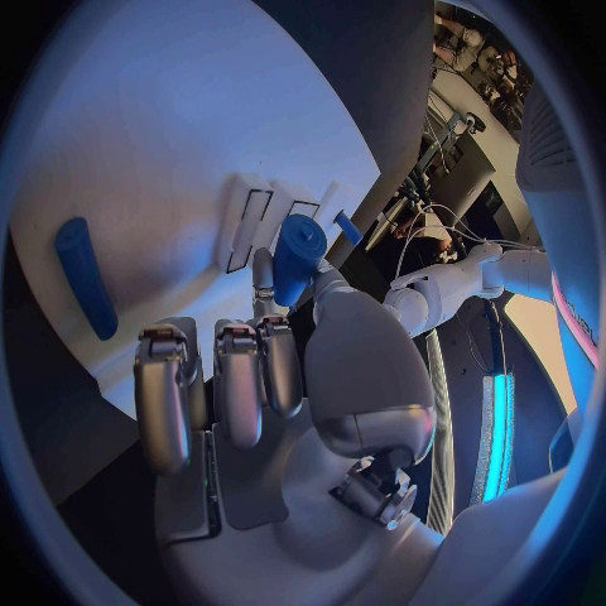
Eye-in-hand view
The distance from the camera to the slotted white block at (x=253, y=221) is 100 mm.
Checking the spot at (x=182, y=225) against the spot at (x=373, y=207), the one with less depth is the spot at (x=182, y=225).
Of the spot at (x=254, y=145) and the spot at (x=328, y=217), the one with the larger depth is the spot at (x=328, y=217).
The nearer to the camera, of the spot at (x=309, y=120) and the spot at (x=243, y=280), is the spot at (x=309, y=120).
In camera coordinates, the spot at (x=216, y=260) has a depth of 116 mm.
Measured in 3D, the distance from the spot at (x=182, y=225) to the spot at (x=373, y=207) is 474 mm.
